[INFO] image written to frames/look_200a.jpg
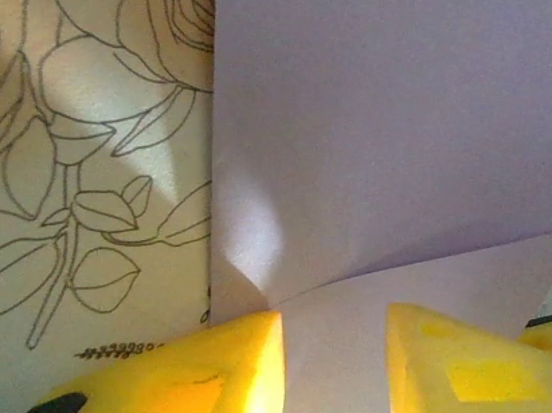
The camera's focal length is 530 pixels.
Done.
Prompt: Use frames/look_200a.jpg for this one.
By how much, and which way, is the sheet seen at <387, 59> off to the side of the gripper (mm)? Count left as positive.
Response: -10

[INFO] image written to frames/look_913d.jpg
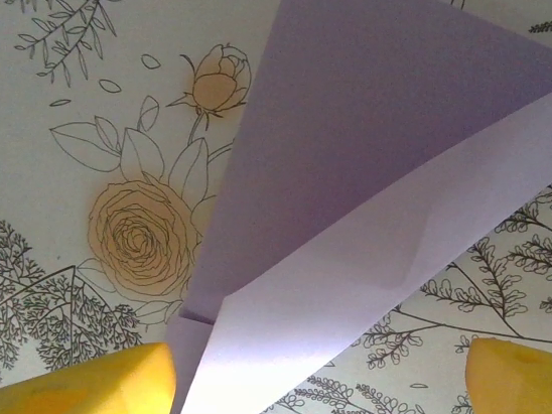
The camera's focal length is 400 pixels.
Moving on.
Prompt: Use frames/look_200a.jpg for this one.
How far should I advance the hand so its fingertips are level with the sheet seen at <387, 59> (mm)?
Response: 25

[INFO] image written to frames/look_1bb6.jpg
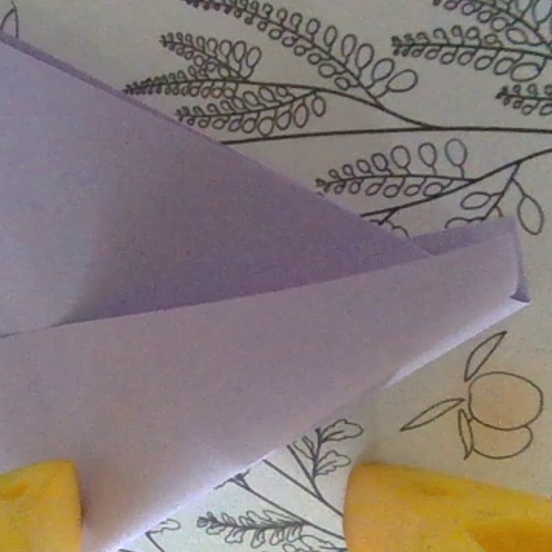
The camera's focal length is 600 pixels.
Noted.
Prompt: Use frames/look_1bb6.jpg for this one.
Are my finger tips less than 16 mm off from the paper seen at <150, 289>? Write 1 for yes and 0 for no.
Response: 0

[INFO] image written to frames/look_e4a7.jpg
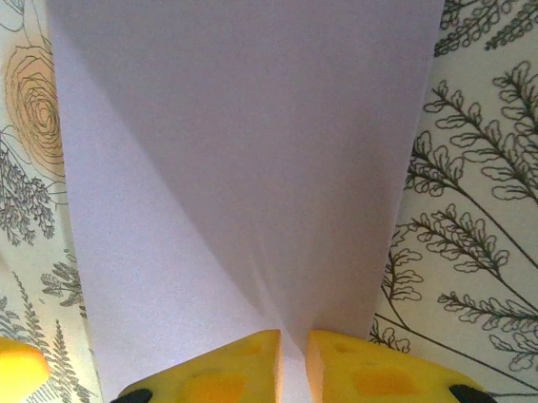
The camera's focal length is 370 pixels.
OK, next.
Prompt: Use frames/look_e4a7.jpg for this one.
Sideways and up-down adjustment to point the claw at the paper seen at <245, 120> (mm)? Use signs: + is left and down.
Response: [12, -55]

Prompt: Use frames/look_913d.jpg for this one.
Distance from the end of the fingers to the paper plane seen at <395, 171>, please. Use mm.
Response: 51

